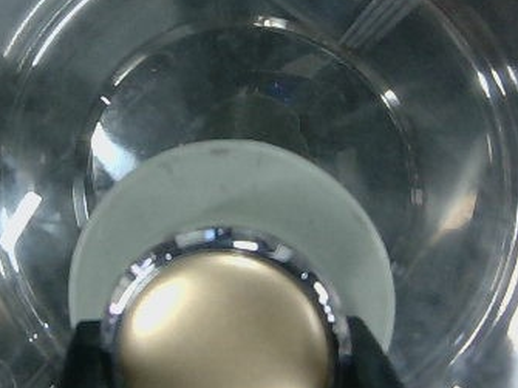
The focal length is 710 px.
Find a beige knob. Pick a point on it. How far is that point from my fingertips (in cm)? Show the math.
Where the fingertips would meet: pixel (218, 358), depth ≈ 16.0 cm
Beige knob: pixel (224, 353), depth ≈ 13.6 cm
Ahead = object depth − fingertip depth = 13.6 − 16.0 = -2.4 cm
Right of the fingertips ≈ 0.0 cm
Down from the fingertips ≈ -1.0 cm
Total distance = √(ahead² + right² + down²) = √((-2.4)² + 0.0² + (-1.0)²) = 2.6 cm
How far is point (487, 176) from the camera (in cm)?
24.2
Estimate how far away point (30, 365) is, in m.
0.239
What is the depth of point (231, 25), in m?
0.261
